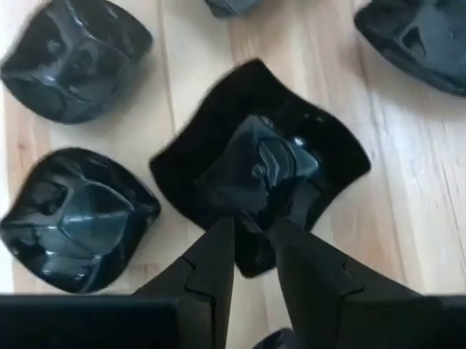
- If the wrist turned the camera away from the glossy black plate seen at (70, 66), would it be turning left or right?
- right
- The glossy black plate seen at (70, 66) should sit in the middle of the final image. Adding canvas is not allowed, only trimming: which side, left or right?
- right
